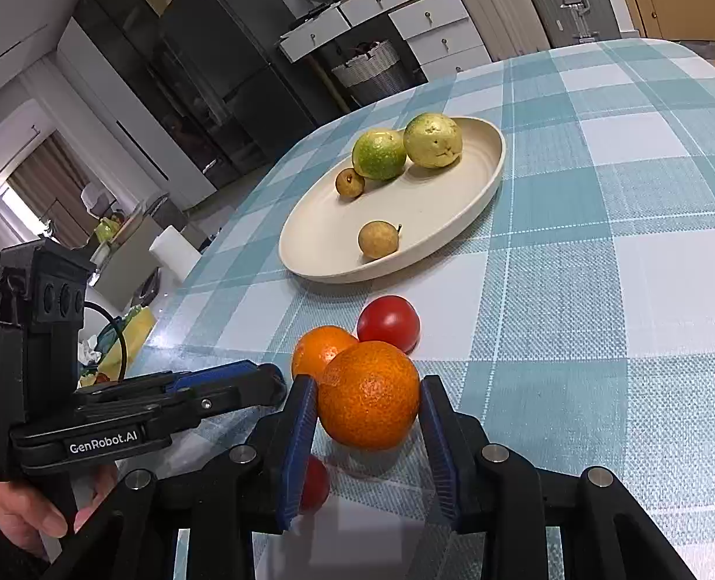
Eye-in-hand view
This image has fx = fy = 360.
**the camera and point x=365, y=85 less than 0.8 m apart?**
no

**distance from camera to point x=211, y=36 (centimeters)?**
Roughly 158.3 cm.

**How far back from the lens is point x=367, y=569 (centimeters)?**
I'd say 11.4 cm.

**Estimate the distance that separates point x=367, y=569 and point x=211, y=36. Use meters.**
Looks like 2.340 m.

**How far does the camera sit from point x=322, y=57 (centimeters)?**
Looks like 176.1 cm.

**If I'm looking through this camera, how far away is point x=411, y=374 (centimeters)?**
About 11.9 cm from the camera.

